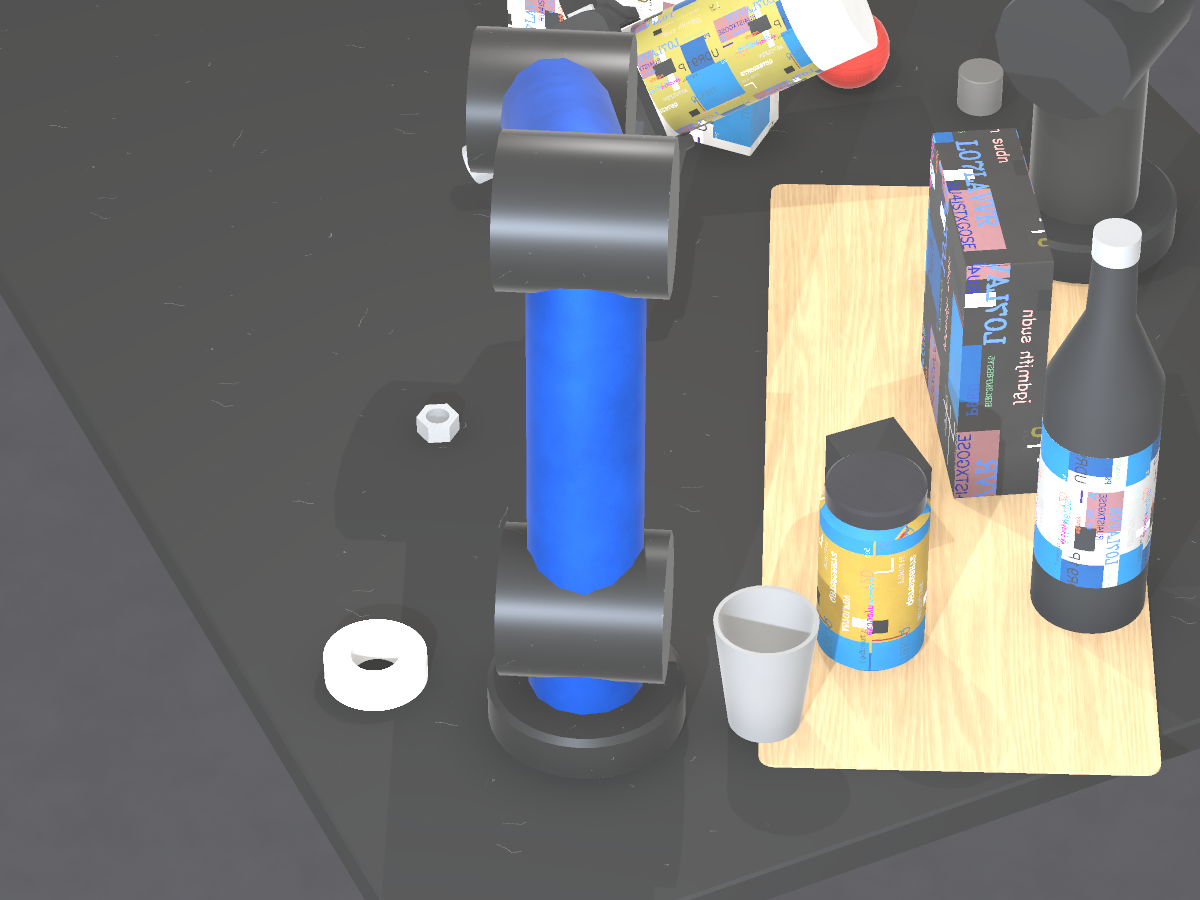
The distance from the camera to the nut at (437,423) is 3.04 m.
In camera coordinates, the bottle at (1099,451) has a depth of 2.79 m.
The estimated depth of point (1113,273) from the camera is 2.73 m.
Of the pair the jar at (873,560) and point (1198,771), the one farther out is point (1198,771).
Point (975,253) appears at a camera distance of 2.88 m.
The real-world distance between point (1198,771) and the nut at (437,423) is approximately 1.12 m.
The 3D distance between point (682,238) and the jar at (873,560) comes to 0.50 m.
